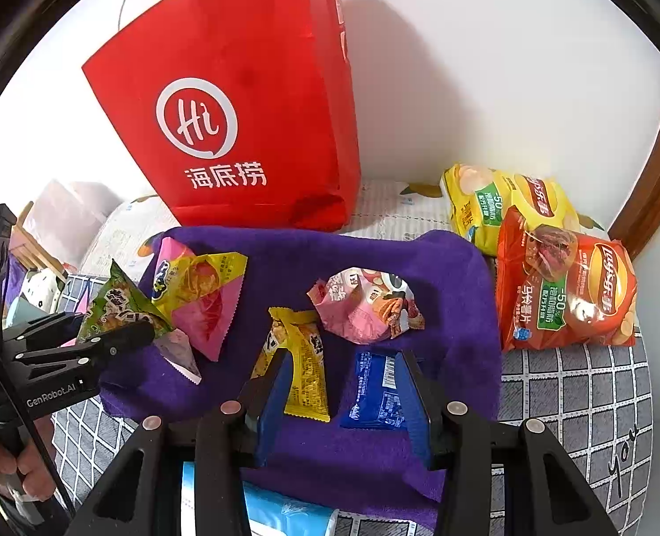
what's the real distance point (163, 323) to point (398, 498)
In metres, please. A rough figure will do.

about 0.20 metres

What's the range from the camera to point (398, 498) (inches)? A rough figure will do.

about 5 inches

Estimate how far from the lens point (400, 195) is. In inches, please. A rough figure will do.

about 12 inches

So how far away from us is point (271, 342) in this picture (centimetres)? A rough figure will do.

about 17 centimetres

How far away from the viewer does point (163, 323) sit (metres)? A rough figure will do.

about 0.17 metres

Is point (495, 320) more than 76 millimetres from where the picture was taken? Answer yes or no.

yes

